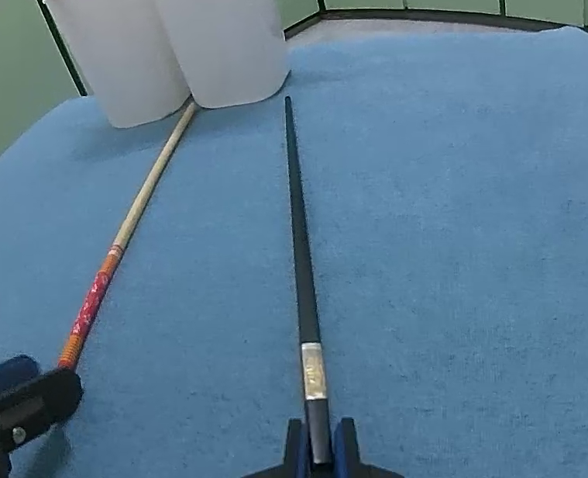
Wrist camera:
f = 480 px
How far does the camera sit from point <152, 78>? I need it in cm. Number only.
31.7
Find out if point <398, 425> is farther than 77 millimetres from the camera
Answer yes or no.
yes
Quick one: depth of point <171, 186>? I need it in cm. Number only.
25.5
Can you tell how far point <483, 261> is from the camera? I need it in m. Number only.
0.160
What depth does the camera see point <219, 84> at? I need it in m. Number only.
0.310
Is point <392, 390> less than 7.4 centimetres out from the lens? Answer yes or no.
no
